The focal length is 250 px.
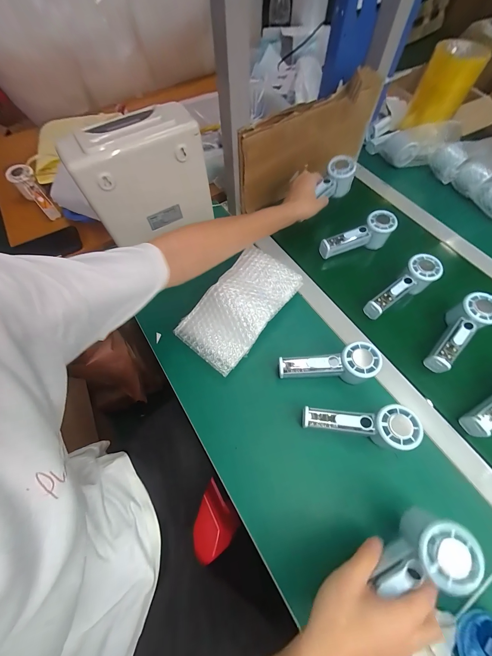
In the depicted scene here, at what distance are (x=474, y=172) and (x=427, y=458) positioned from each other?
63.7 cm

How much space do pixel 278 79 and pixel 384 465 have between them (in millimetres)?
951

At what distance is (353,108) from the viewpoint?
49.6 centimetres

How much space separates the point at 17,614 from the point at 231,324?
366 mm

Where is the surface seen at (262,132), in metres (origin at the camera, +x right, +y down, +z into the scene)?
(0.029, -0.352, 0.454)

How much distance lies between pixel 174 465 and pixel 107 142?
48.6cm

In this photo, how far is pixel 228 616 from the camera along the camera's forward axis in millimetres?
414

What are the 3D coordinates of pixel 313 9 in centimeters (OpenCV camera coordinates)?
(20.9, -98.3, 77.8)

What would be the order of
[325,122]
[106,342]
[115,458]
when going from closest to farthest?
[115,458] < [325,122] < [106,342]

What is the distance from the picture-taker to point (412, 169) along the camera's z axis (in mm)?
676

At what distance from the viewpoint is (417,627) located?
241 millimetres

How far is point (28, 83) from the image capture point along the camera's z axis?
71.0 centimetres

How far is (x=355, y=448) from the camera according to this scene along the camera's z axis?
1.325 ft

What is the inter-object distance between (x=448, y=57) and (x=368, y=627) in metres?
0.99

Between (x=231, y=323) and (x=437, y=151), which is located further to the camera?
(x=437, y=151)

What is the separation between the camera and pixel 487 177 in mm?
565

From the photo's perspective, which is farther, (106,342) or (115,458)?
(106,342)

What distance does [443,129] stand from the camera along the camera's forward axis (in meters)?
0.63

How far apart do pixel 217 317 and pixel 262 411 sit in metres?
0.18

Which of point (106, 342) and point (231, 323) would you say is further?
point (106, 342)

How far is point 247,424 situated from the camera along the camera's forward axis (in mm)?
445

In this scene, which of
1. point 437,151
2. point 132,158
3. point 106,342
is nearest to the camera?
point 132,158

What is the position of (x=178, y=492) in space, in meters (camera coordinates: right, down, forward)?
(-0.116, 0.279, 0.429)
